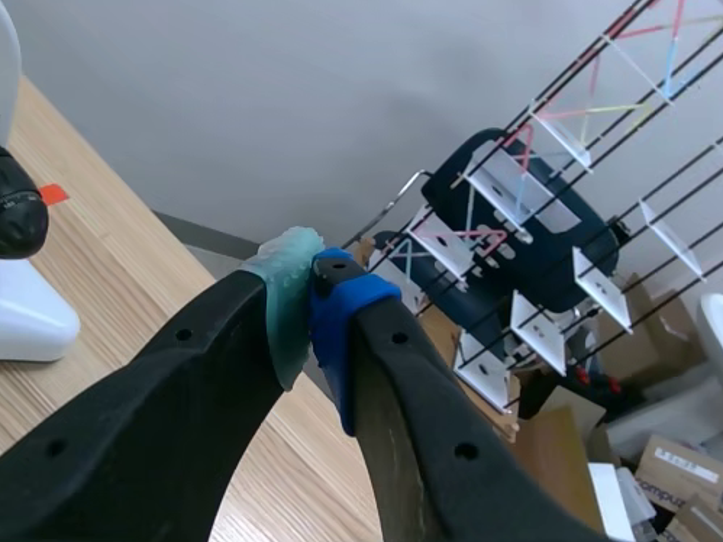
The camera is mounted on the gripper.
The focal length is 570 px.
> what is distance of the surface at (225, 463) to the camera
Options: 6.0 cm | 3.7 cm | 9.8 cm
9.8 cm
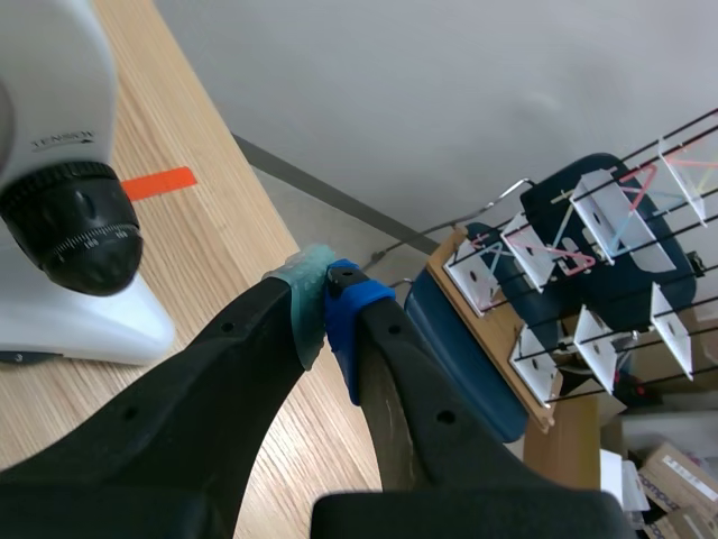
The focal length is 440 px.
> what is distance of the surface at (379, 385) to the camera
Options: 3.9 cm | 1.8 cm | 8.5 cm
8.5 cm
